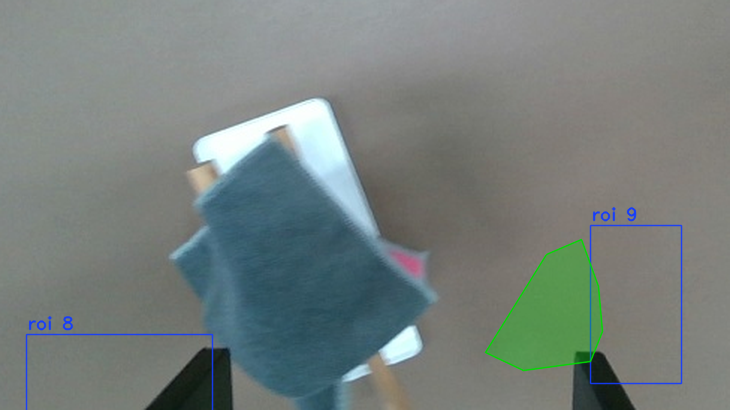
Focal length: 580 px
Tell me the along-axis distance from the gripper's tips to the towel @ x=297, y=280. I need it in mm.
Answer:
175mm
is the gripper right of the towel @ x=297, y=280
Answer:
yes
